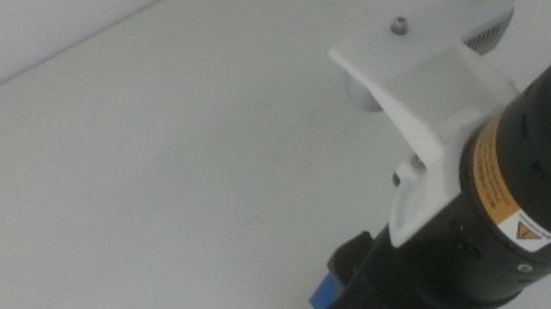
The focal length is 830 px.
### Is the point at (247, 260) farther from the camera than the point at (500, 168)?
Yes

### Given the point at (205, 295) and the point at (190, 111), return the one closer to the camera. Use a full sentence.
Between the point at (205, 295) and the point at (190, 111), the one that comes first in depth is the point at (205, 295).

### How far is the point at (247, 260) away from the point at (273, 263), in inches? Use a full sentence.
Going straight from the point at (247, 260) to the point at (273, 263) covers 0.7 inches.

